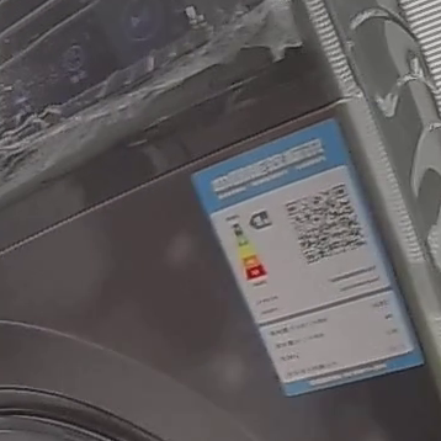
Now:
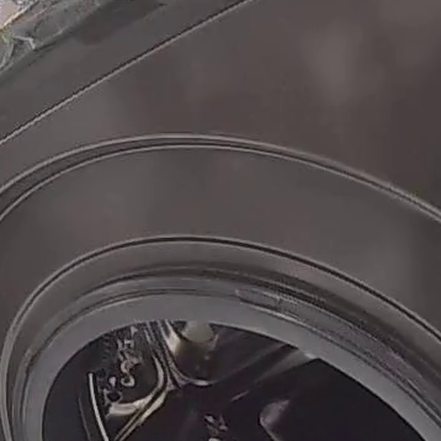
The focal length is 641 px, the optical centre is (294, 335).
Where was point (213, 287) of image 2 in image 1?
[52, 428]
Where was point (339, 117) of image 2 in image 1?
[112, 319]
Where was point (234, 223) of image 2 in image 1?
[57, 383]
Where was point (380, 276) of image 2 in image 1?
[159, 429]
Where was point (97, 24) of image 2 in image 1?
out of view
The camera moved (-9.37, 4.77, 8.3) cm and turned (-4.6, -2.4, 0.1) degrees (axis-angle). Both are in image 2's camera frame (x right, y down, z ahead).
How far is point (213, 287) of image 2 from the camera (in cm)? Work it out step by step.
Match in image 1: (52, 428)
Lens distortion: too large to triangulate
Depth by eye ≈ 29.1 cm
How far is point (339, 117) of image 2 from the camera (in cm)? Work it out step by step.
Match in image 1: (112, 319)
Lens distortion: too large to triangulate
Depth by eye ≈ 23.0 cm
